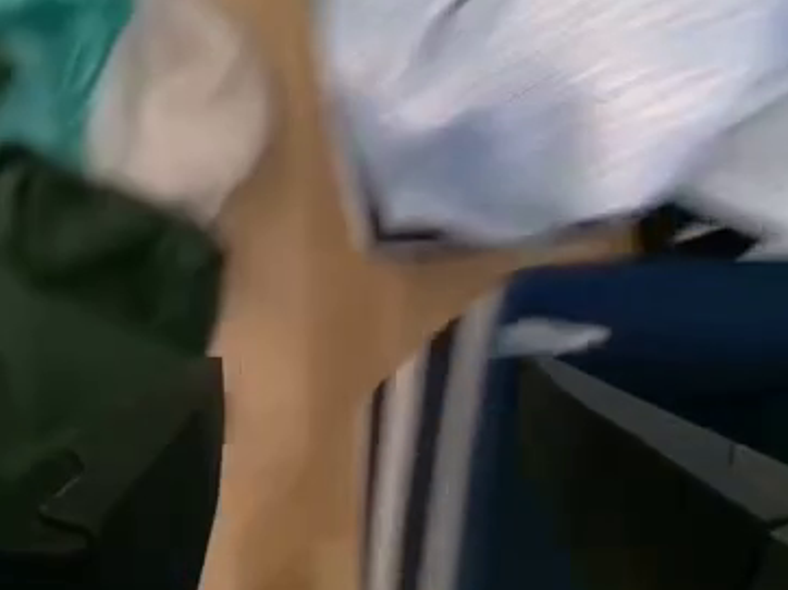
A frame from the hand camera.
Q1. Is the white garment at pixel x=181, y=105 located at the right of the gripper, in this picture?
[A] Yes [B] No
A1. [B]

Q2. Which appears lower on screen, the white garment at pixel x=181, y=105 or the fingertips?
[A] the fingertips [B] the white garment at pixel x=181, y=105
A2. [A]

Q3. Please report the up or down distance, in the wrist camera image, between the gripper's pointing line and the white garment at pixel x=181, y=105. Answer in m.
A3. up 0.006 m

